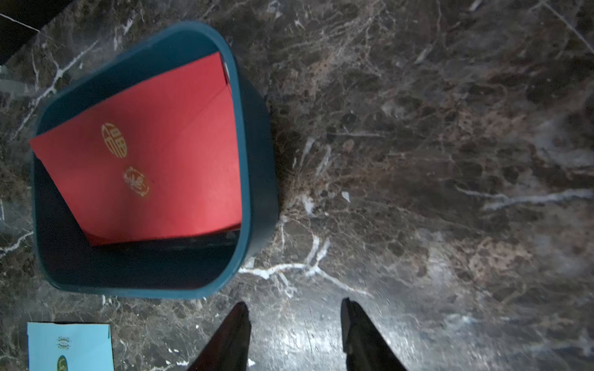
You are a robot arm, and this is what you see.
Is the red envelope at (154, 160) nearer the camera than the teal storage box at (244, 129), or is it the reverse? teal storage box
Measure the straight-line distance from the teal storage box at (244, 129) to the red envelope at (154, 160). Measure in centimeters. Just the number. 9.8
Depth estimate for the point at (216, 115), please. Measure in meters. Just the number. 0.143
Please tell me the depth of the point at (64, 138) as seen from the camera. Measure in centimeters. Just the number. 18.6
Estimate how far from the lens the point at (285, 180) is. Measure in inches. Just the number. 7.0
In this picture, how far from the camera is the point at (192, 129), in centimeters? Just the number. 15.0
